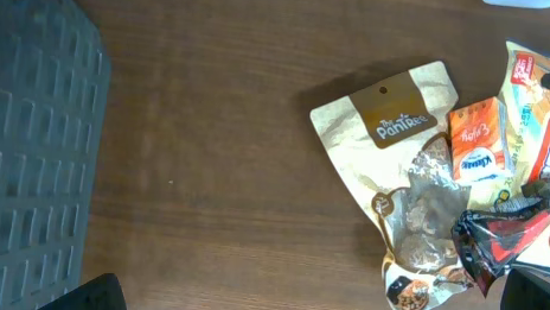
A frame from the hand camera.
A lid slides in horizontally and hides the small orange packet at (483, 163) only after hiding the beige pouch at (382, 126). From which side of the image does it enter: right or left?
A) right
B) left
B
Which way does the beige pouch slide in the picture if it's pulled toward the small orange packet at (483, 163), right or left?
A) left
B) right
B
